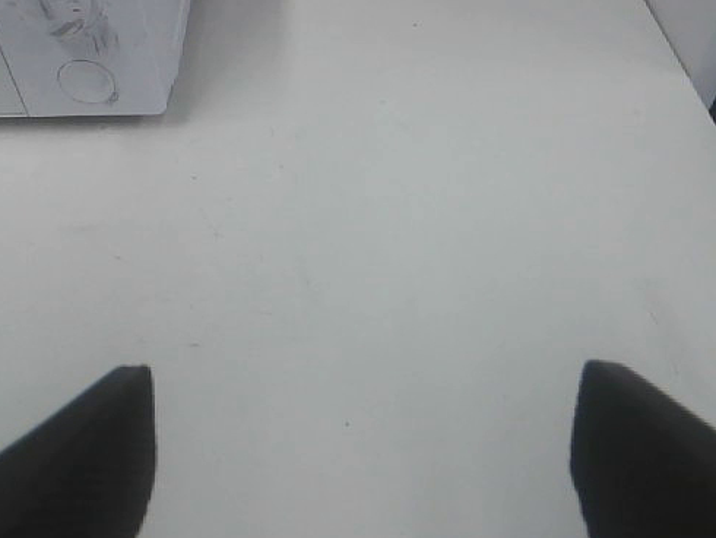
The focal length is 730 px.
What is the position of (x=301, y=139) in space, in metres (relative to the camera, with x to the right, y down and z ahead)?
(-0.040, -0.093, 0.518)

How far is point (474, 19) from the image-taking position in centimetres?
61.5

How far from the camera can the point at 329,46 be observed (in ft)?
1.928

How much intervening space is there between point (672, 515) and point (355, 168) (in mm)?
423

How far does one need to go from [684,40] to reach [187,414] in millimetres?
481

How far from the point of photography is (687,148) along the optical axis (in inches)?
20.45

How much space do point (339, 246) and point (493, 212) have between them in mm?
105

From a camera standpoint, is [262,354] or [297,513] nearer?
[297,513]

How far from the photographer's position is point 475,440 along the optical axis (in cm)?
37.9

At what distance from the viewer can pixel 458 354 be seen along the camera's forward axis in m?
0.410

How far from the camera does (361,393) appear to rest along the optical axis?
0.394m

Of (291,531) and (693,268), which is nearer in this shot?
(291,531)

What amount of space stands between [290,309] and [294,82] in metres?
0.212

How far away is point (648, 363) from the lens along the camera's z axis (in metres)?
0.408

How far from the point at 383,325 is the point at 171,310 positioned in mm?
123

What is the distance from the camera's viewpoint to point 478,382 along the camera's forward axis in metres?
0.400

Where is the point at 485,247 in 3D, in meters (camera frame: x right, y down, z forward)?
(0.081, -0.013, 0.458)

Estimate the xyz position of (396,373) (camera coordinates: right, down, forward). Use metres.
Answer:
(0.021, 0.057, 0.402)

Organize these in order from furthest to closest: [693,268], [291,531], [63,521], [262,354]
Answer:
[693,268] → [262,354] → [291,531] → [63,521]

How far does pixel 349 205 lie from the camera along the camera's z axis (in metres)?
0.479

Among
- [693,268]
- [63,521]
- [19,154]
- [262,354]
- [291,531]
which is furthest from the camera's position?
[19,154]

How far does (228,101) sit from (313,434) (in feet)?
0.906

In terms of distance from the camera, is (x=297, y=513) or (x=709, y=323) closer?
(x=297, y=513)
